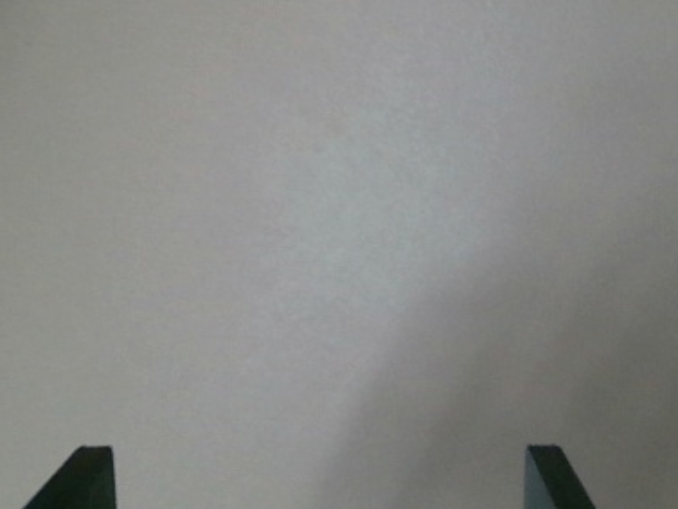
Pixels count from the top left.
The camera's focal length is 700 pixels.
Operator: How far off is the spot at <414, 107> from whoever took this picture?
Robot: Roughly 33 centimetres
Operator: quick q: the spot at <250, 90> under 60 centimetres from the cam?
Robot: Yes
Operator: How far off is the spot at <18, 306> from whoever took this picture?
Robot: Roughly 37 centimetres
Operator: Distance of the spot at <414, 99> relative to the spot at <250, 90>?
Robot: Roughly 8 centimetres
